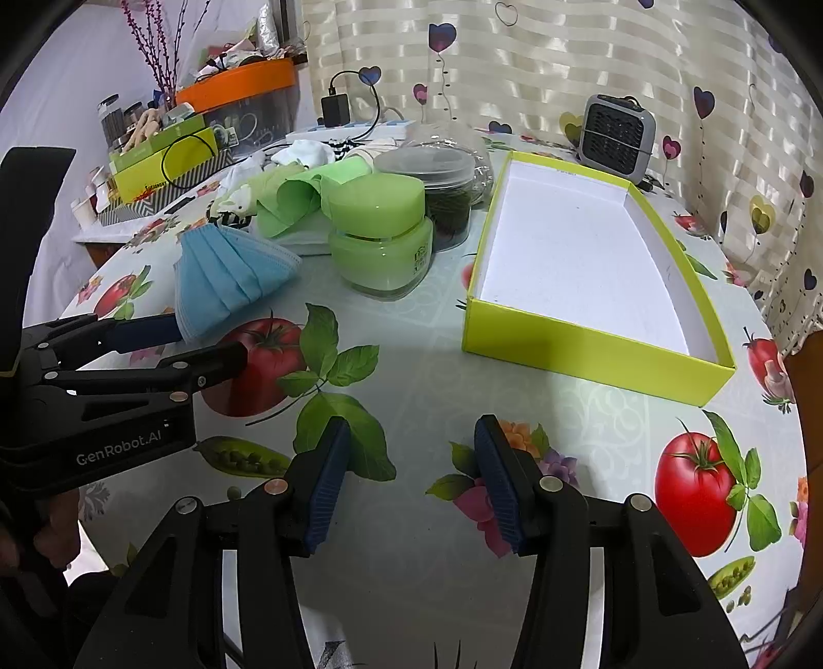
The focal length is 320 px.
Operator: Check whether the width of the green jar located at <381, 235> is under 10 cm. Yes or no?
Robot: yes
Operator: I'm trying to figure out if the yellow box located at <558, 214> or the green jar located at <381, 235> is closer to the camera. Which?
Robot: the green jar
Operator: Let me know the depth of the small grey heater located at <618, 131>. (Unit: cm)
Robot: 30.6 cm
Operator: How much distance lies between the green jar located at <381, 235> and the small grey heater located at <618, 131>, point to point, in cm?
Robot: 44.1 cm
